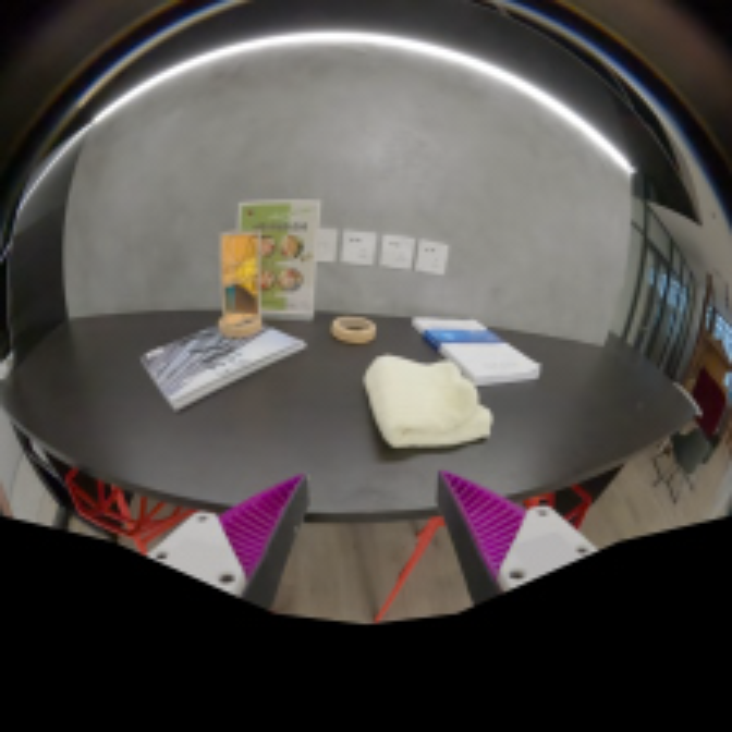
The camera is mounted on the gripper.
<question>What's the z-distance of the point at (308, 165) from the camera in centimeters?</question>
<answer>58.7</answer>
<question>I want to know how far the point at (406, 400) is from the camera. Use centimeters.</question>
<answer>39.8</answer>
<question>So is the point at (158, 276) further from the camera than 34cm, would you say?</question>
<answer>yes</answer>
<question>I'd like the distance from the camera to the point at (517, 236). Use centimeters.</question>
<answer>72.5</answer>
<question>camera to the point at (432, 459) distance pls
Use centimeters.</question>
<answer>35.5</answer>
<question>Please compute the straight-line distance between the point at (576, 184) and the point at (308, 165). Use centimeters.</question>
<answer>90.3</answer>
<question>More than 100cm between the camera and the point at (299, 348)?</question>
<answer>no</answer>
